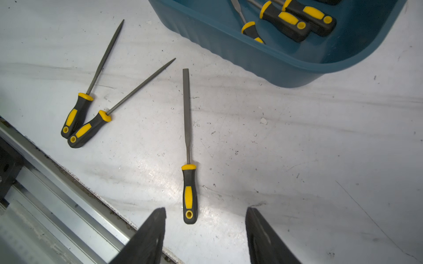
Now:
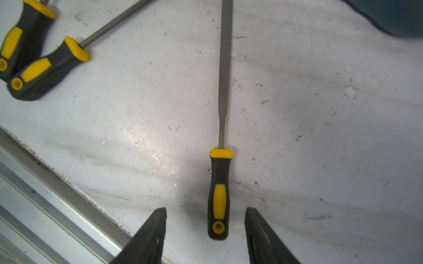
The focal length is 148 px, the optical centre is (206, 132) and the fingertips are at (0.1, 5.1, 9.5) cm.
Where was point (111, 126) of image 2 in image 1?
[124, 157]
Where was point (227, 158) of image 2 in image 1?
[192, 169]
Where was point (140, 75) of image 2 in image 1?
[140, 125]
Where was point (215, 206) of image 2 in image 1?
[186, 200]
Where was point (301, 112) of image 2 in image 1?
[236, 136]
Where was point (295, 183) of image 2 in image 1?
[239, 182]
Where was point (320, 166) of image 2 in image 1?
[253, 169]
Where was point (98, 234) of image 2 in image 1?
[116, 231]
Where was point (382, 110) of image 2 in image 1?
[285, 129]
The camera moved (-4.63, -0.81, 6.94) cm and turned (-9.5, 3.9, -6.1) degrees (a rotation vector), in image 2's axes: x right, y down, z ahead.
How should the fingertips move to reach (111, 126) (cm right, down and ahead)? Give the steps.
Match in image 1: (124, 157)
Lens distortion: small
Without the rotation = (124, 157) rotated by (9.5, -3.9, 6.1) degrees = (110, 123)
Disparity in y = 123 - 126 = -3 px, too small to triangulate
Depth ≈ 11.8 cm
Right of the camera = (x - centre x) · depth / focal length = (111 - 206) · 11.8 / 148 = -7.6 cm
Down from the camera = (y - centre y) · depth / focal length = (126 - 132) · 11.8 / 148 = -0.5 cm
From the fingertips = (right, down, depth) - fingertips = (-7.6, -0.5, 11.8) - (0.1, 5.1, 9.5) = (-7.7, -5.6, 2.3) cm
Is that point where the fingertips would close? no
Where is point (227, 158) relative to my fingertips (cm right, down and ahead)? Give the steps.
Match in image 1: (192, 169)
Lens distortion: small
Without the rotation = (192, 169) rotated by (9.5, -3.9, 6.1) degrees = (180, 142)
Disparity in x = 180 - 227 = -47 px
Pixels from centre = 180 - 206 = -26 px
Depth = (focal length · move right - pixels from centre · move ahead) / disparity = (148 · (-4.63) - (-26) · 6.94) / (-47) = (-685.24 - (-180.44)) / (-47) = -504.8 / (-47) = 10.7 cm
Right of the camera ≈ 1.5 cm
Down from the camera ≈ 1.7 cm
From the fingertips = (right, down, depth) - fingertips = (1.5, 1.7, 10.7) - (0.1, 5.1, 9.5) = (1.4, -3.4, 1.2) cm
Is that point where the fingertips would close? no
